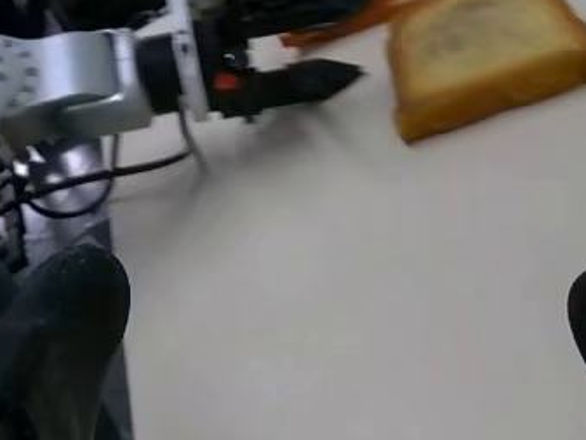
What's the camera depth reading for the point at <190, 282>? 38.1 centimetres.
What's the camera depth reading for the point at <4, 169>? 41.4 centimetres.
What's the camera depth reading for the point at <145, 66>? 42.3 centimetres.
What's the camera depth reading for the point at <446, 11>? 44.8 centimetres.
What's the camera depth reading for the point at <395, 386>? 27.5 centimetres.
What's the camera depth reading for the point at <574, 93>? 36.8 centimetres.
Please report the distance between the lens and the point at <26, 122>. 41.4 centimetres.
